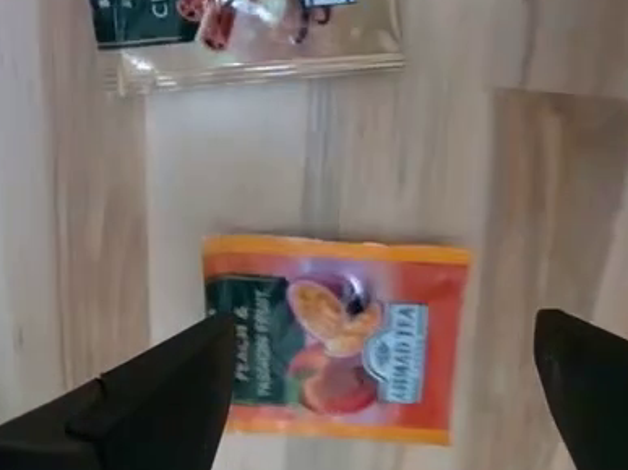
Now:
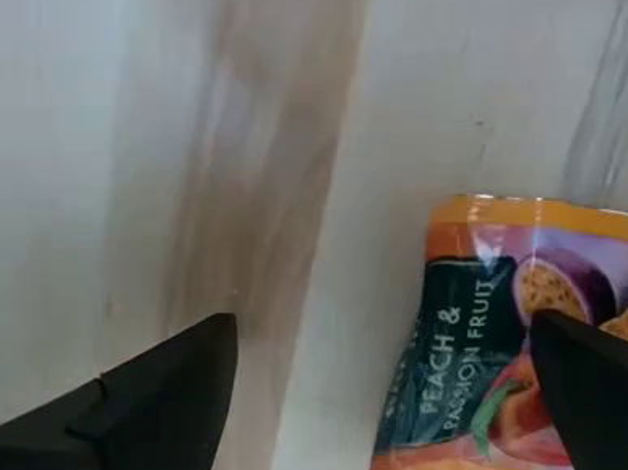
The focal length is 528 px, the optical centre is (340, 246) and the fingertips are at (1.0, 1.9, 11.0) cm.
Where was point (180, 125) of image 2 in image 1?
[43, 218]
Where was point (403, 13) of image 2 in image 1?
[170, 126]
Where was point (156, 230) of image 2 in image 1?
[41, 282]
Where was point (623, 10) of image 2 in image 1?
[313, 107]
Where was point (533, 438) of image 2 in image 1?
[325, 396]
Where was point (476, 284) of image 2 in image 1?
[256, 293]
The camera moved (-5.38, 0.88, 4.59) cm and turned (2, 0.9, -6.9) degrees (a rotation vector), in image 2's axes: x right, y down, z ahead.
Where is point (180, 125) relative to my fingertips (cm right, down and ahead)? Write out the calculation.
Same point in image 1: (43, 218)
Lens distortion: small
Corrected for the turn = (43, 218) rotated by (-2, -0.9, 6.9) degrees = (37, 200)
Parallax in x = 37 - 180 = -143 px
Pixels from centre = 37 - 340 = -303 px
Depth = (focal length * move right - pixels from centre * move ahead) / parallax = (528 * (-5.38) - (-303) * 4.59) / (-143) = (-2840.64 - (-1390.77)) / (-143) = -1449.87 / (-143) = 10.1 cm
Right of the camera = (x - centre x) * depth / focal length = (180 - 340) * 10.1 / 528 = -3.1 cm
Down from the camera = (y - centre y) * depth / focal length = (125 - 246) * 10.1 / 528 = -2.3 cm
From the fingertips = (right, down, depth) - fingertips = (-3.1, -2.3, 10.1) - (1.0, 1.9, 11.0) = (-4.1, -4.2, -0.9) cm
Is that point where the fingertips would close? no
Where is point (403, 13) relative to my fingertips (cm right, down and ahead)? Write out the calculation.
Same point in image 1: (170, 126)
Lens distortion: small
Corrected for the turn = (170, 126) rotated by (-2, -0.9, 6.9) degrees = (177, 125)
Parallax in x = 177 - 403 = -226 px
Pixels from centre = 177 - 340 = -163 px
Depth = (focal length * move right - pixels from centre * move ahead) / parallax = (528 * (-5.38) - (-163) * 4.59) / (-226) = (-2840.64 - (-748.17)) / (-226) = -2092.47 / (-226) = 9.3 cm
Right of the camera = (x - centre x) * depth / focal length = (403 - 340) * 9.3 / 528 = 1.1 cm
Down from the camera = (y - centre y) * depth / focal length = (13 - 246) * 9.3 / 528 = -4.1 cm
From the fingertips = (right, down, depth) - fingertips = (1.1, -4.1, 9.3) - (1.0, 1.9, 11.0) = (0.1, -6.0, -1.7) cm
Is that point where the fingertips would close? no
